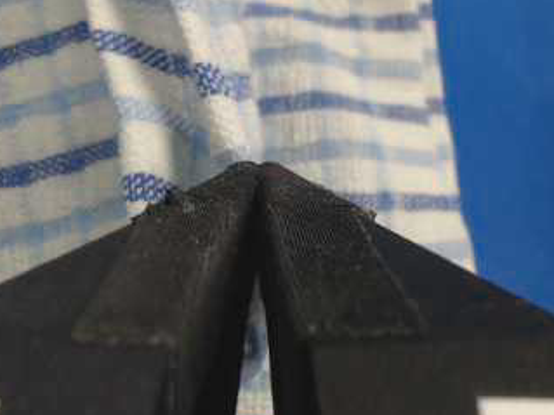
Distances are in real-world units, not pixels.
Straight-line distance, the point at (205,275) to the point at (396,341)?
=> about 22 mm
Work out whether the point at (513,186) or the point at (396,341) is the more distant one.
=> the point at (513,186)
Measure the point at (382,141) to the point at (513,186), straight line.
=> about 35 mm
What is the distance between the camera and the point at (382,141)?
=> about 270 mm
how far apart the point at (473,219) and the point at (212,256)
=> about 167 mm
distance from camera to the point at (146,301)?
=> about 103 mm
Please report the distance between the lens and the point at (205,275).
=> about 109 mm
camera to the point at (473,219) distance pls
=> about 274 mm
